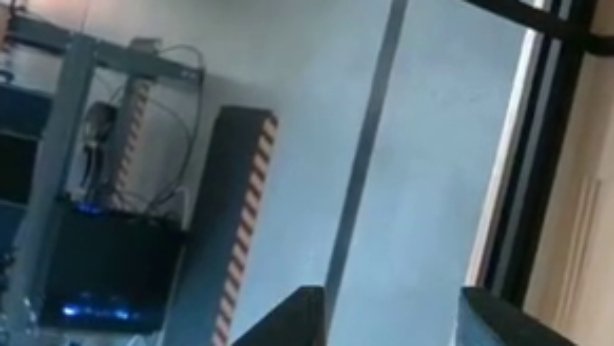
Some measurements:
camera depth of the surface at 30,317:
2.714 metres
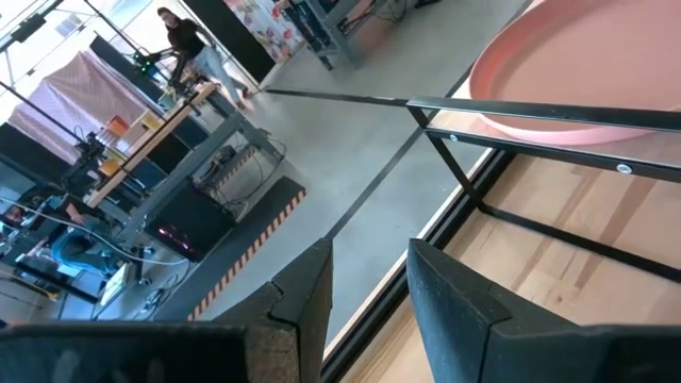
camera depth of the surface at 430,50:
2.777 metres
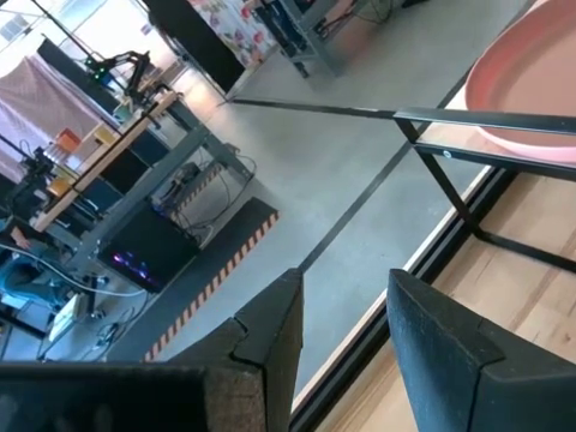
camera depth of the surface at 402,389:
0.345 metres
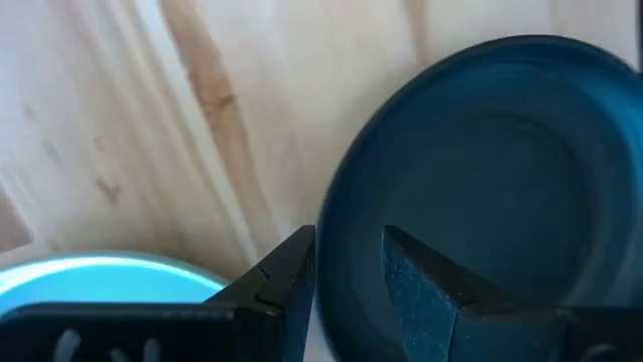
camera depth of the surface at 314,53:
0.151 metres
